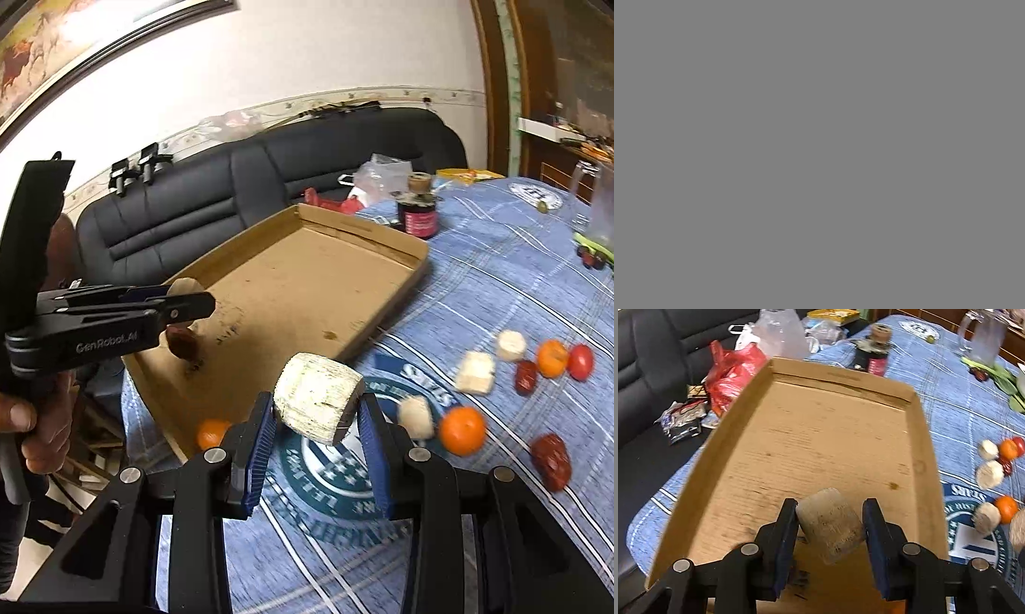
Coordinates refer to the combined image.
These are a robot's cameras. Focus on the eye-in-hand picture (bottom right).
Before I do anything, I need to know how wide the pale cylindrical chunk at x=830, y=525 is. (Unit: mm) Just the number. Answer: 27
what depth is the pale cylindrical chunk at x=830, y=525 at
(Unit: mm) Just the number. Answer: 102
